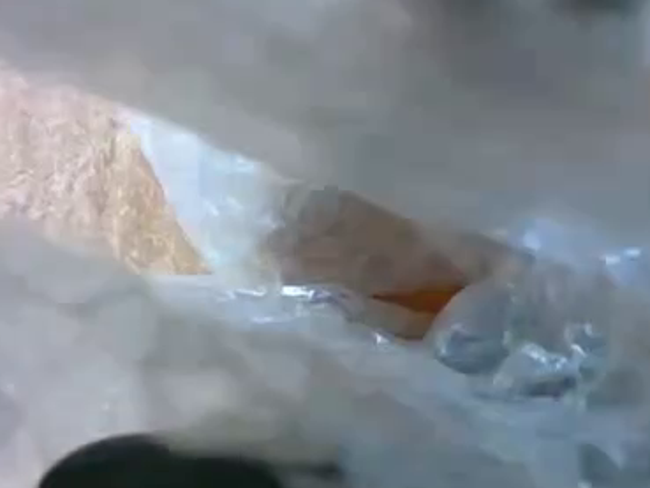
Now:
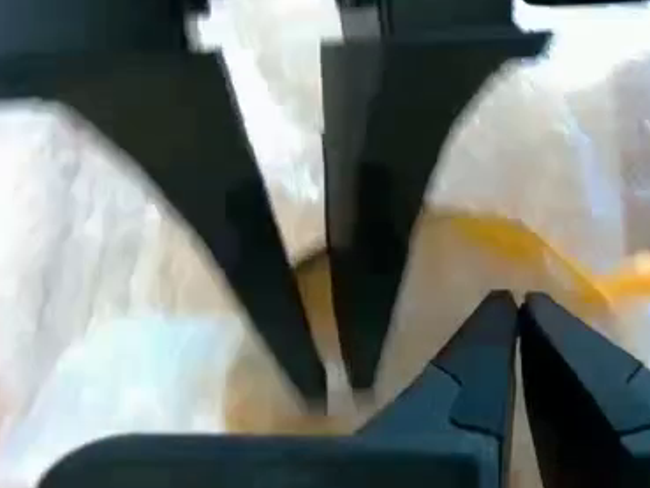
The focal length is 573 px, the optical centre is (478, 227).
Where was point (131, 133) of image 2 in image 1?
moved
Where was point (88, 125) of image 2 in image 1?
moved
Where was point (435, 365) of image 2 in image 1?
on the gripper
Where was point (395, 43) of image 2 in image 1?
moved
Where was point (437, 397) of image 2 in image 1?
on the gripper
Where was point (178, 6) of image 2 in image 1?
moved
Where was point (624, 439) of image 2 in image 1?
on the gripper
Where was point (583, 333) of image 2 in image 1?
on the gripper
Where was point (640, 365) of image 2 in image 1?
on the gripper
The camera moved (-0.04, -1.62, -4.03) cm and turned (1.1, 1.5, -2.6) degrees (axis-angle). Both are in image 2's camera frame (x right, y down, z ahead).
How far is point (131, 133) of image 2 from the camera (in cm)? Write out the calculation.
Match in image 1: it moved, so can't triangulate
Depth by eye ≈ 7.9 cm
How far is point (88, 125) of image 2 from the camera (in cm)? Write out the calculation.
Match in image 1: it moved, so can't triangulate
Depth by eye ≈ 7.7 cm
